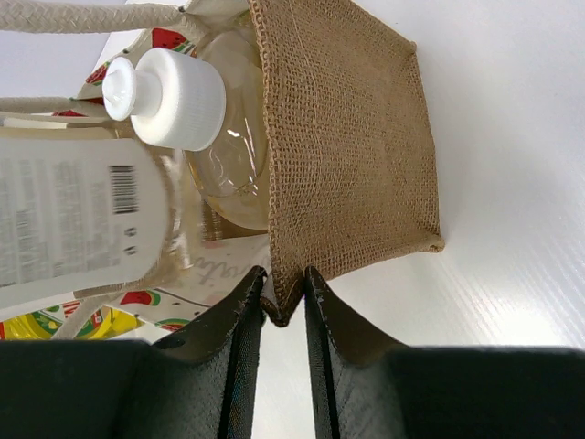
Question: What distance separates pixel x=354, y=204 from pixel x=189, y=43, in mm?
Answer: Approximately 101 millimeters.

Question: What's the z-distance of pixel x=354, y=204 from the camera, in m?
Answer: Approximately 0.16 meters.

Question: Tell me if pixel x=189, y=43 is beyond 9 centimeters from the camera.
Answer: Yes.

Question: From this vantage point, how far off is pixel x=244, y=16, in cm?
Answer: Approximately 13 centimeters.

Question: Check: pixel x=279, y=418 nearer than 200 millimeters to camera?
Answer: No.

